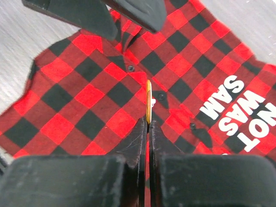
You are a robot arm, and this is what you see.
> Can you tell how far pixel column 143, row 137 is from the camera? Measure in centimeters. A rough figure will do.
Approx. 11 cm
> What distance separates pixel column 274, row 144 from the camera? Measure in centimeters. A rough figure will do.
Approx. 34 cm
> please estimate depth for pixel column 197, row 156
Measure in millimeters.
Approx. 34 mm
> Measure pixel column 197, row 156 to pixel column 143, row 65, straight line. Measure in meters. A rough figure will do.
Approx. 0.35 m
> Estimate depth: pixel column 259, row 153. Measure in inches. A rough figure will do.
Approx. 14 in
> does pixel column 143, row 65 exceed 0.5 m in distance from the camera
Nope
